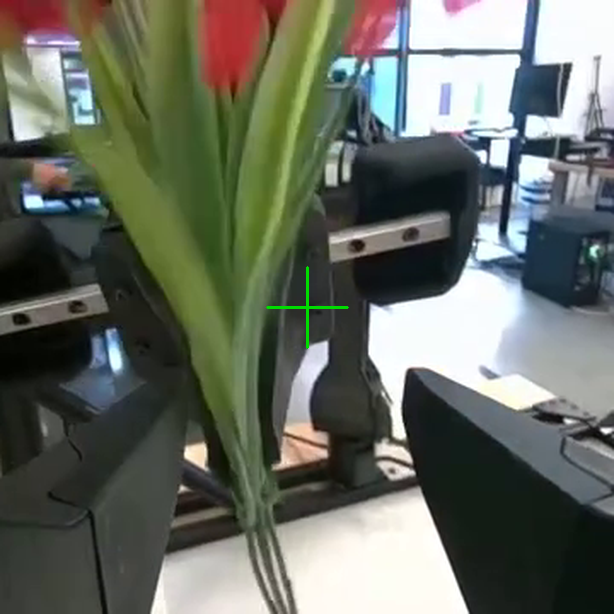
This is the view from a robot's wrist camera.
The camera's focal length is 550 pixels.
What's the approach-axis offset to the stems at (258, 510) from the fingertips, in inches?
~0.6 in

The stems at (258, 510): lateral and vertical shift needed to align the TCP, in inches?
left: 0.4 in, down: 1.6 in

